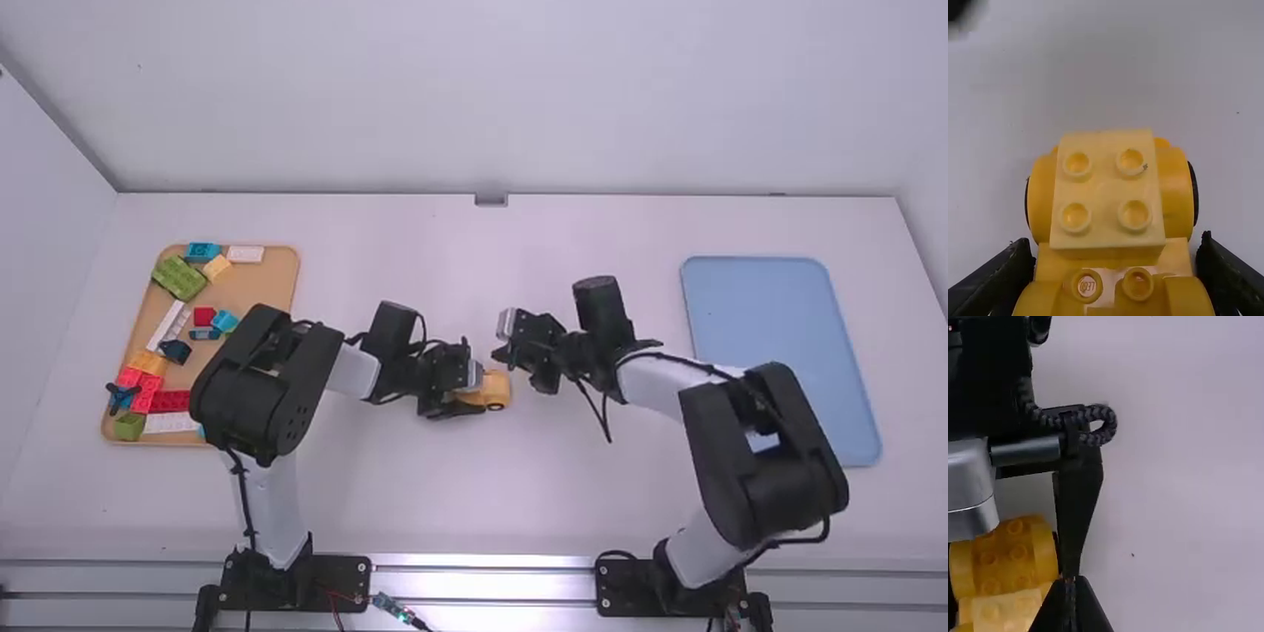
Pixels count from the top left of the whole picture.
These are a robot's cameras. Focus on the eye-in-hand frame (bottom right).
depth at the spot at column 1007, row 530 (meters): 0.177
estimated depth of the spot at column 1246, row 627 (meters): 0.197
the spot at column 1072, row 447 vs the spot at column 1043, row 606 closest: spot at column 1043, row 606
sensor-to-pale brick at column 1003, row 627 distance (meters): 0.139
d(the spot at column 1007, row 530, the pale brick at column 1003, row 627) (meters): 0.053
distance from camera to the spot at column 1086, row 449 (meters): 0.141
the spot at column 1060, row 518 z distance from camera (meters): 0.152
